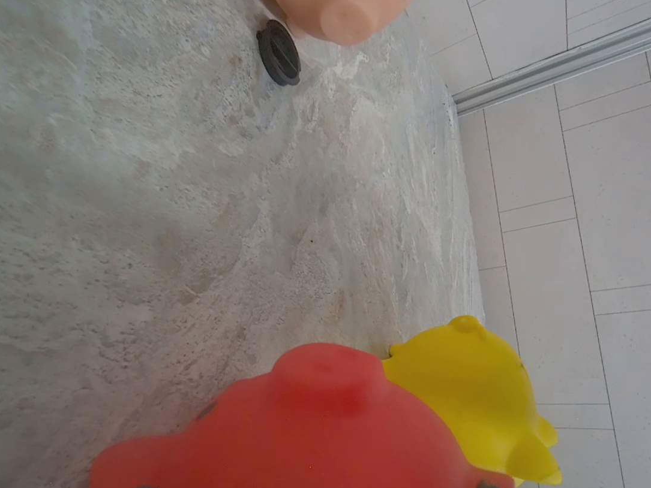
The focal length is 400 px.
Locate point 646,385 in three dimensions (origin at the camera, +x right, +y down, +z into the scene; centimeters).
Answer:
(50.5, 21.0, 63.3)

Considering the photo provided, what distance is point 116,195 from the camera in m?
0.14

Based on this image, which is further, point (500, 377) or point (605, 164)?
point (605, 164)

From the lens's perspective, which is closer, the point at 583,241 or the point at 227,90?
the point at 227,90

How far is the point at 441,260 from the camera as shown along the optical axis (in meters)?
0.50

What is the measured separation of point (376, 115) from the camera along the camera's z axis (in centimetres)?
38.3

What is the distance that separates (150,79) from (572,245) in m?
0.75

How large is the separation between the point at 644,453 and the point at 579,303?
231mm

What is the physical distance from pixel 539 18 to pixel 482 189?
0.28 metres

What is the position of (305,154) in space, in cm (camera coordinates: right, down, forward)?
(-1.4, -5.1, 25.6)

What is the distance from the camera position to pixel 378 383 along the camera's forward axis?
4.30 inches

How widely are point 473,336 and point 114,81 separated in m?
0.25

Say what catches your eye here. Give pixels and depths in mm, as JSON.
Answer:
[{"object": "yellow piggy bank", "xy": [474, 391], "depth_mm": 259}]

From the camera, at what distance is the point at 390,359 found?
11.84 inches

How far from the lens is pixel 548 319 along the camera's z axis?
71.5cm

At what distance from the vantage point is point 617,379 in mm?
652

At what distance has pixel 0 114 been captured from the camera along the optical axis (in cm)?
11.3

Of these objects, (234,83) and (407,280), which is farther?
(407,280)
